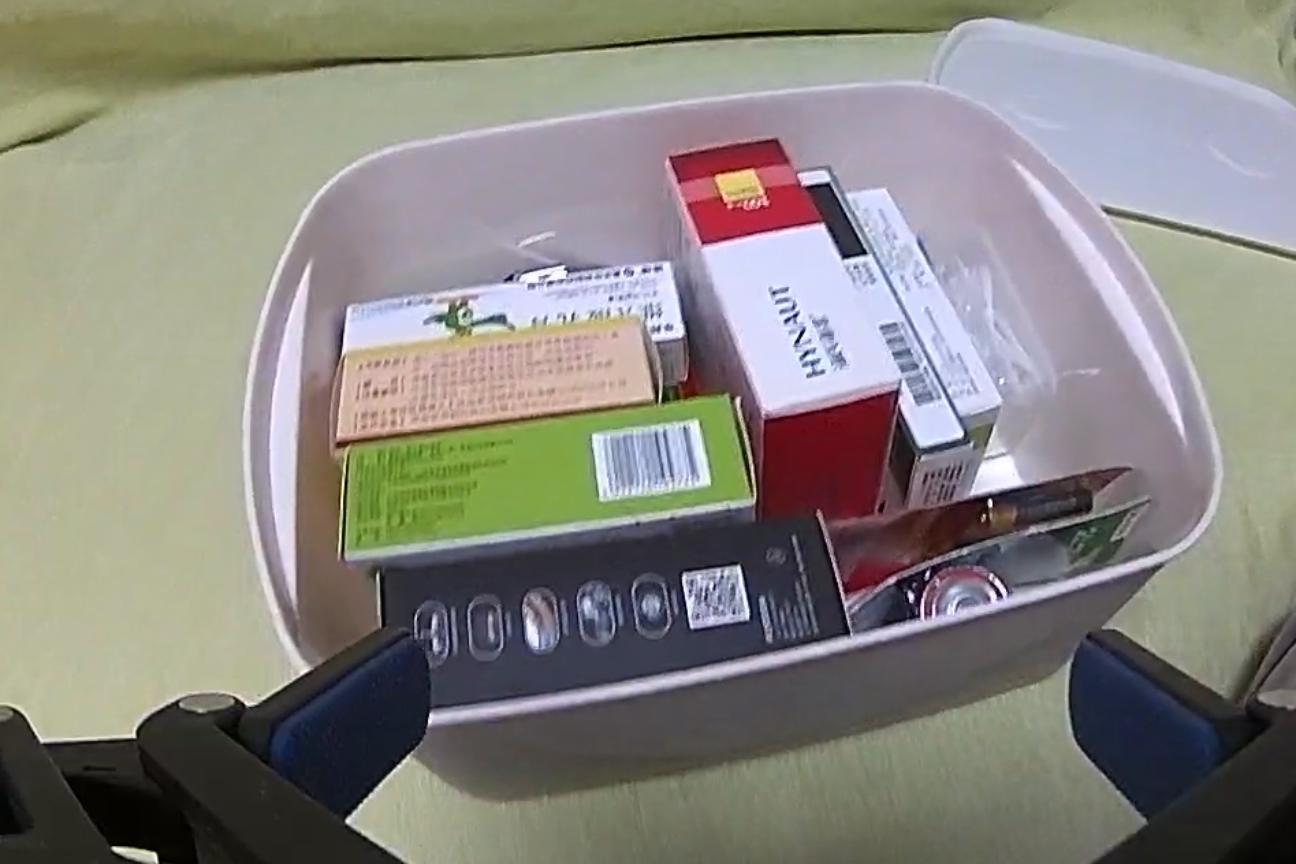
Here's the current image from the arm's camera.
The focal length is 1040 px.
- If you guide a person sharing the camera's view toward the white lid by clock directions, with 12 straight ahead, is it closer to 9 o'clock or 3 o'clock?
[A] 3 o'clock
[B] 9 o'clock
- [A]
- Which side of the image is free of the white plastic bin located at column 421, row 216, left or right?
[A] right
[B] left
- [A]
